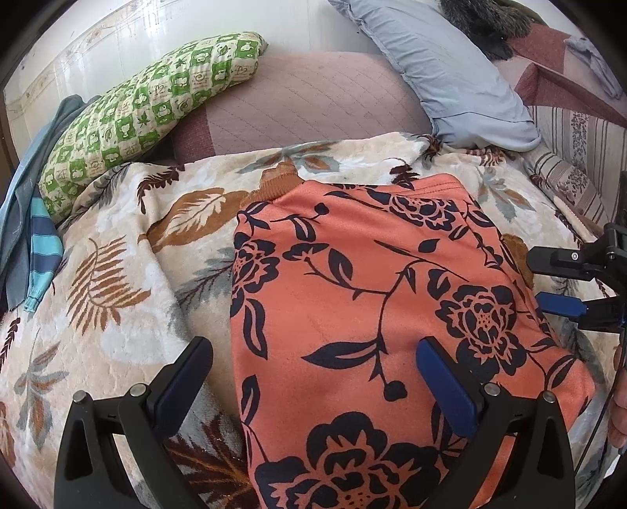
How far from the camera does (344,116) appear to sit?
0.402 metres

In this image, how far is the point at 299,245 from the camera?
6.24 inches

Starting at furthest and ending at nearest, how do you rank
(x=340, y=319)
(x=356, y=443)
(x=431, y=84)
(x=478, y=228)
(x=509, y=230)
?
(x=431, y=84)
(x=509, y=230)
(x=478, y=228)
(x=340, y=319)
(x=356, y=443)

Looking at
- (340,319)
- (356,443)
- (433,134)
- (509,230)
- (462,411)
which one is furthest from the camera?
(433,134)

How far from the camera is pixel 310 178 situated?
1.017 ft

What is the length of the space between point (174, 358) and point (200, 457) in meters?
0.074

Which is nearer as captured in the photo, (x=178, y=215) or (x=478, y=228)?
(x=478, y=228)

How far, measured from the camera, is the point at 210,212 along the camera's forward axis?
0.274m

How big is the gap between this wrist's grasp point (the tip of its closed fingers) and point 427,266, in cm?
8.6

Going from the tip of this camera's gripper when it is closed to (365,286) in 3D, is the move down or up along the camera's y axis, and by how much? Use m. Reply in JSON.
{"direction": "up", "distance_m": 0.026}

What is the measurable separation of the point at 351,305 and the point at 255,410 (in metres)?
0.071

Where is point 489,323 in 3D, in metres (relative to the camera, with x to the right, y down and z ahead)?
(0.111, 0.034, 0.118)

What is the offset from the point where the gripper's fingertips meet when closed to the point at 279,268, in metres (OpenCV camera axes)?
(-0.019, -0.035, 0.012)

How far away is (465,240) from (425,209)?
45 millimetres

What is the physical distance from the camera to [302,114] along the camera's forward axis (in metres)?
0.389

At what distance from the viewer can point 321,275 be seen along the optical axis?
0.132 meters

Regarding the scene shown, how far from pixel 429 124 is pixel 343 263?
47.9 centimetres

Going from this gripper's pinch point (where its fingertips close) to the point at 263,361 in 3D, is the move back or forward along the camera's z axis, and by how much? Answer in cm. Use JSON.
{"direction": "back", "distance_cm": 1.9}

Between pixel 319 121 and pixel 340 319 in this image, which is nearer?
pixel 340 319

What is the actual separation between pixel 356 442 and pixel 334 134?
48.5 cm

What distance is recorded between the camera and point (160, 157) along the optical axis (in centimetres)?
39.1

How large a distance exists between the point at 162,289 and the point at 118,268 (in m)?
0.104

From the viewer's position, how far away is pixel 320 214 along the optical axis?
0.622 feet

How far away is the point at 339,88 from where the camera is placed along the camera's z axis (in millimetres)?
371

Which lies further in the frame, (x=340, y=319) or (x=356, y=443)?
(x=340, y=319)

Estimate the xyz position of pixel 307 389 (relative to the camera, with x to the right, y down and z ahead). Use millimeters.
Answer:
(-2, 55, 100)

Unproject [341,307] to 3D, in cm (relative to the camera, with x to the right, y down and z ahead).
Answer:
(1.4, 1.9, 11.9)
